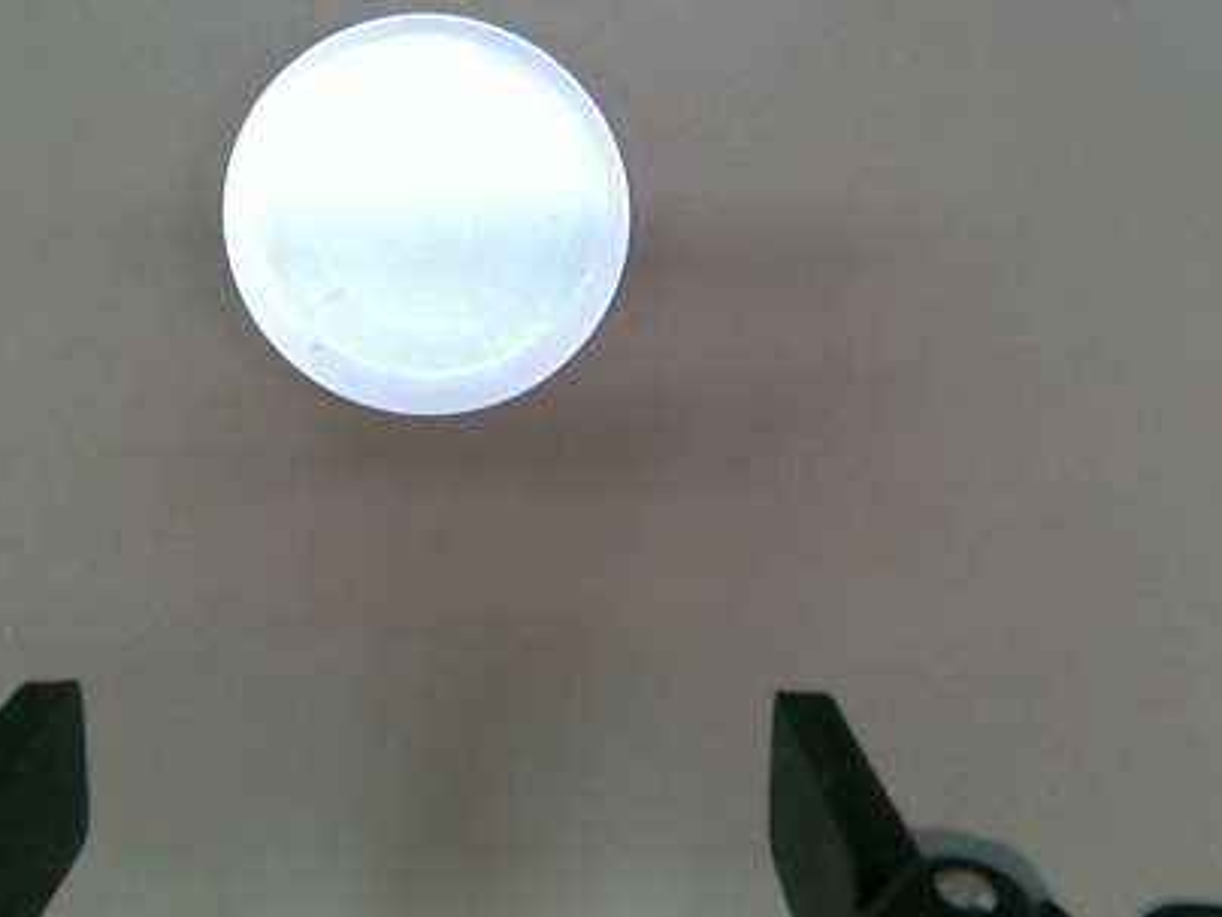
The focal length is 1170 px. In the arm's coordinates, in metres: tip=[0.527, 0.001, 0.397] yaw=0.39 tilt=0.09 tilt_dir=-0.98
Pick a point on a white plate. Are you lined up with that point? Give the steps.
White plate: pixel (424, 213)
Spot straight below the gripper: (469, 251)
Offset right in the image ~ -0.021 m
Offset up in the image ~ 0.018 m
Image right, in the arm's axes = (cos(yaw), sin(yaw)) = (cos(0.39), sin(0.39)) = (0.925, 0.380)
Image up, in the arm's axes = (-sin(yaw), cos(yaw)) = (-0.380, 0.925)
Move = offset right * image right + offset up * image up = -0.021 * (0.925, 0.380) + 0.018 * (-0.380, 0.925) = (-0.026, 0.009) m
Goal = tip + move = (0.527, 0.001) + (-0.026, 0.009) = (0.501, 0.010) m
Distance to move = sqrt((-0.026)**2 + 0.009**2) = 0.028 m
Lined up (within 0.02 m)? 0.028 >= 0.02, so no
